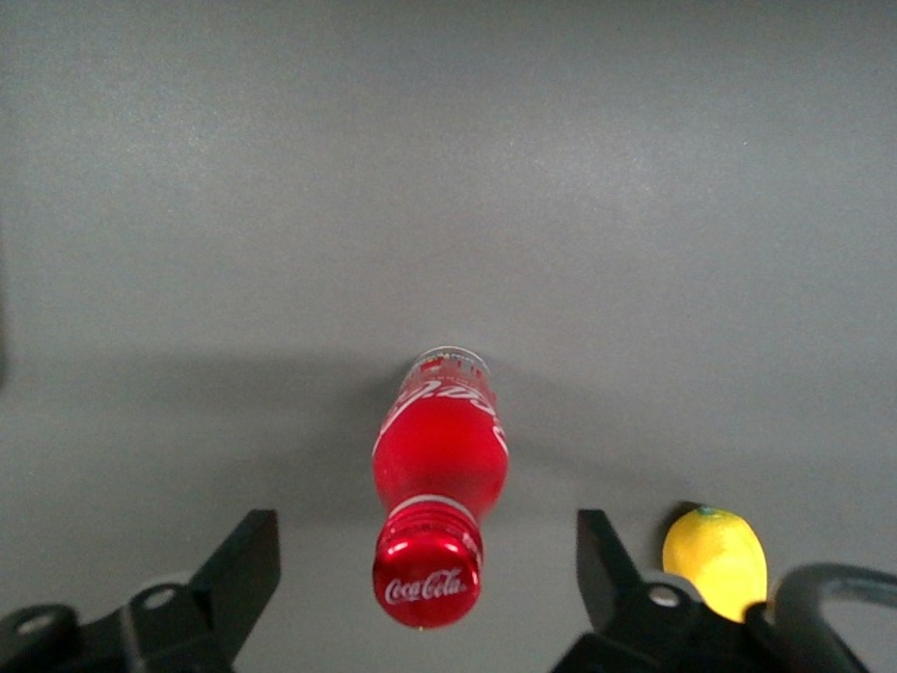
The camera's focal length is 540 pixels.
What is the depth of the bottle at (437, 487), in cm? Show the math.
Real span ≈ 3.9 cm
Opposite edges: (376, 487), (501, 487)
Apparent span = 501 − 376 = 125 px
Depth = focal length × real span / apparent span = 540 × 3.9 / 125 = 16.8 cm
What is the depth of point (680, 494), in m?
0.318
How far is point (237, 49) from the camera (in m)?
0.278
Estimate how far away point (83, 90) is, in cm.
28.2
